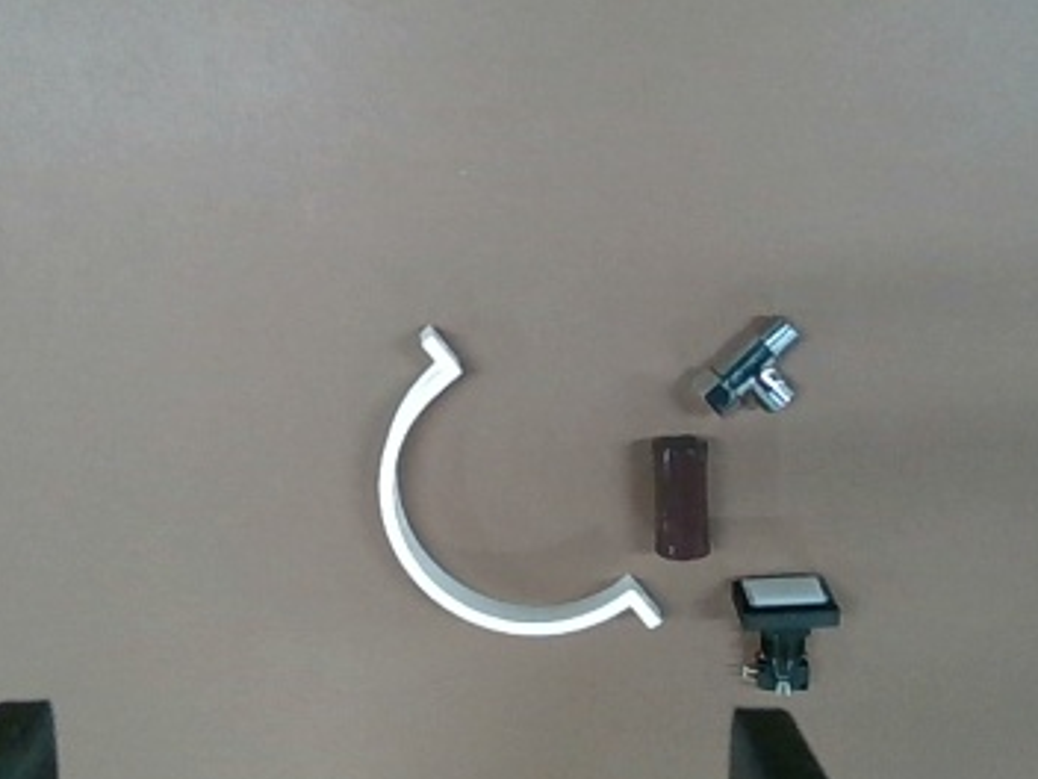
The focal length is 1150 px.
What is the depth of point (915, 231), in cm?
59.0
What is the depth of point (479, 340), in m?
0.609
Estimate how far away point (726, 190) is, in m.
0.590
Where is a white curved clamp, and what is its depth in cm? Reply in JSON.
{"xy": [523, 621], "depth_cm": 61.6}
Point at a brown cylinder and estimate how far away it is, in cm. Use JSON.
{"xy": [679, 458], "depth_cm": 58.9}
